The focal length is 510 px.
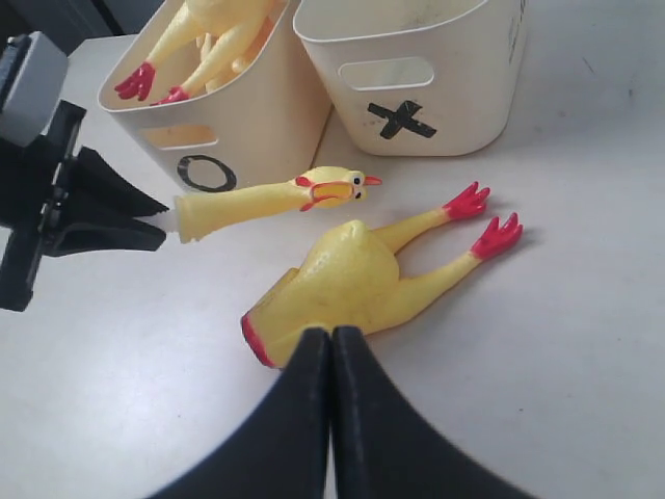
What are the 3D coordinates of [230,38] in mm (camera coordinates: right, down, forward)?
(-91, -171, 466)

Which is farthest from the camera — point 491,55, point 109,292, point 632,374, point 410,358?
point 109,292

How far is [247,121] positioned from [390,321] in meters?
0.210

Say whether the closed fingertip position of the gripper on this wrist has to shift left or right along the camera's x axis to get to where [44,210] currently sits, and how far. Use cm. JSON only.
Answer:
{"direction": "left", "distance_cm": 16.6}

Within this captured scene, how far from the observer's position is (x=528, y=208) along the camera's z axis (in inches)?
16.38

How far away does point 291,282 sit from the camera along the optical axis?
37.5 cm

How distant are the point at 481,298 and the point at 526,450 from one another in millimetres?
107

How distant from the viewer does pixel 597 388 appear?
31.8 centimetres

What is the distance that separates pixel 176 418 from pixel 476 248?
27.0 centimetres

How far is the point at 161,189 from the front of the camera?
0.609 m

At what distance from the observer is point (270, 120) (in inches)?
18.12

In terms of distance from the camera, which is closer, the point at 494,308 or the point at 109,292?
the point at 494,308

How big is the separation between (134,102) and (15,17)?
1.322m

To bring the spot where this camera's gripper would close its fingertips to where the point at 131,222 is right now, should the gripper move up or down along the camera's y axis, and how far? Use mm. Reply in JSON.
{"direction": "up", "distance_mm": 35}

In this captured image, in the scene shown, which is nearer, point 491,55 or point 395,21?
point 491,55

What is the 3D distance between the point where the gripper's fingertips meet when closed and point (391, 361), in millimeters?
267

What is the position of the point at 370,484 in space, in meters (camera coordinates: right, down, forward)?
(0.005, 0.030, 0.060)

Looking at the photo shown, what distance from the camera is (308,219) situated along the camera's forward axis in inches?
19.44

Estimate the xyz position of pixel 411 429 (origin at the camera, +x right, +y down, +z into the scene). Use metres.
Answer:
(0.012, 0.030, 0.075)

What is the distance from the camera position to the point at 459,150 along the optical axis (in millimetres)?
466

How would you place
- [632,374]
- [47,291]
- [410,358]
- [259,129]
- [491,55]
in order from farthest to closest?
[47,291]
[259,129]
[491,55]
[410,358]
[632,374]

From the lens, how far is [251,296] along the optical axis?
45.9 centimetres

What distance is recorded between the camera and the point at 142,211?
0.339 meters

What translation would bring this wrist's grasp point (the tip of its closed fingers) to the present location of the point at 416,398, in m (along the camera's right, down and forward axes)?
(0.059, 0.085, 0.233)

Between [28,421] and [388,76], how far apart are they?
439 mm

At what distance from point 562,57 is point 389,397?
51.5 centimetres
